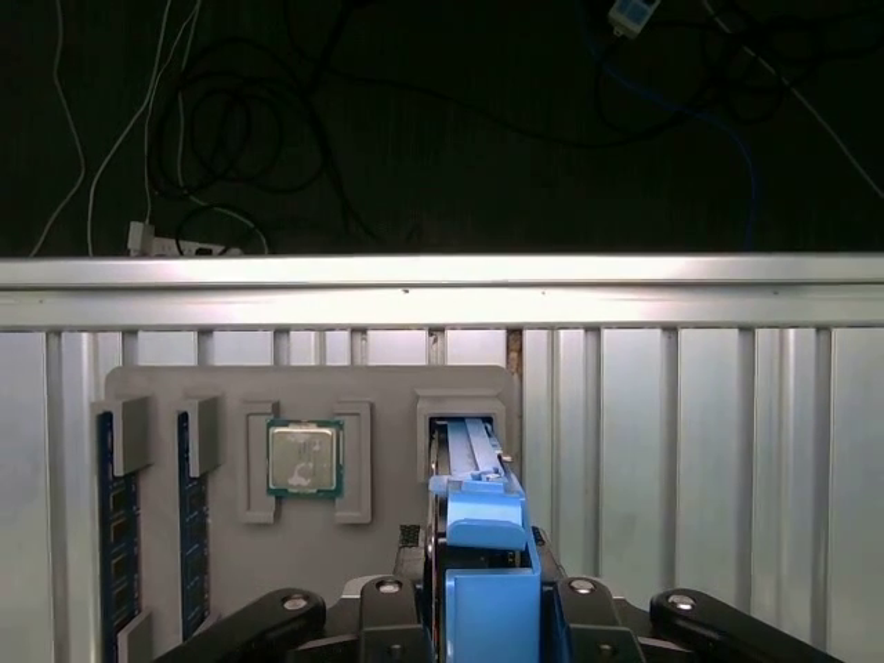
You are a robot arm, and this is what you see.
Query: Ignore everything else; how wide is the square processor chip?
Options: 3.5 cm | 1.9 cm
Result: 3.5 cm
